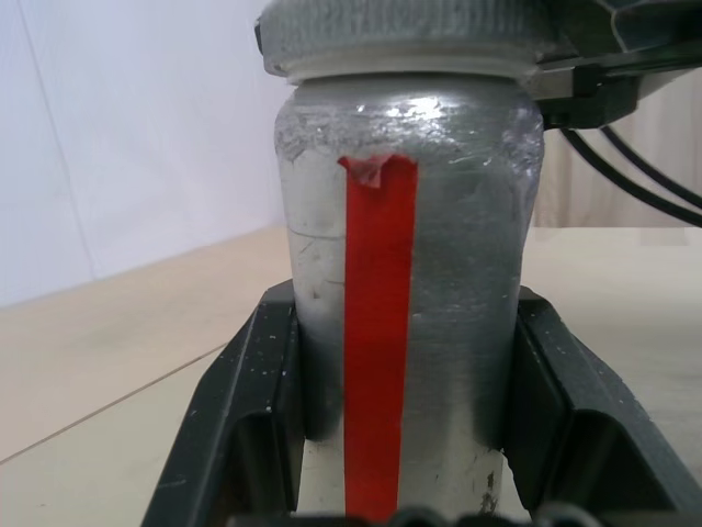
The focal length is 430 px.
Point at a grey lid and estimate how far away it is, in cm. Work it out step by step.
Location: (310, 37)
Edges: (261, 40), (554, 40)
Span in pixels = 554 - 261 = 293 px
Real span ≈ 4.3 cm
Depth = focal length × real span / span in pixels = 430 × 4.3 / 293 = 6.3 cm
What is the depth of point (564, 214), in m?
0.814
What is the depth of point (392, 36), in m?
0.055
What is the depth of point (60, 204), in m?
0.577
